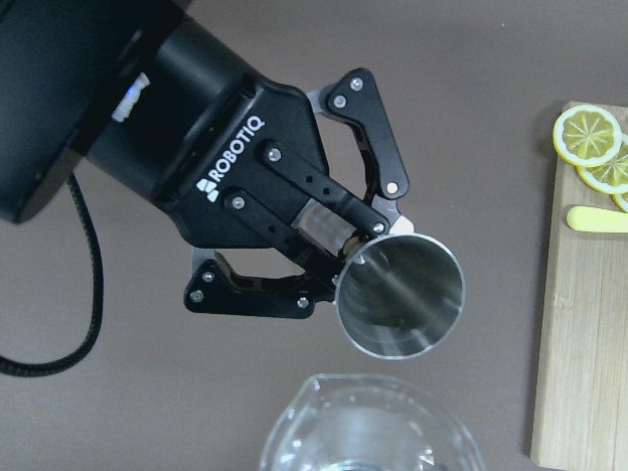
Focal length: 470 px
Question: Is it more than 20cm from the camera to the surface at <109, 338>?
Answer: yep

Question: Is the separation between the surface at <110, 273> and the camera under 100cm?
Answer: yep

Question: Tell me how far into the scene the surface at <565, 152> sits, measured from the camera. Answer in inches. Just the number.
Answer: 16.5

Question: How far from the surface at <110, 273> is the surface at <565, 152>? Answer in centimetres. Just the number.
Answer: 44.5

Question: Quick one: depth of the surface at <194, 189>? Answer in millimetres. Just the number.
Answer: 204

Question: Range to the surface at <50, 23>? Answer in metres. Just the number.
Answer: 0.118

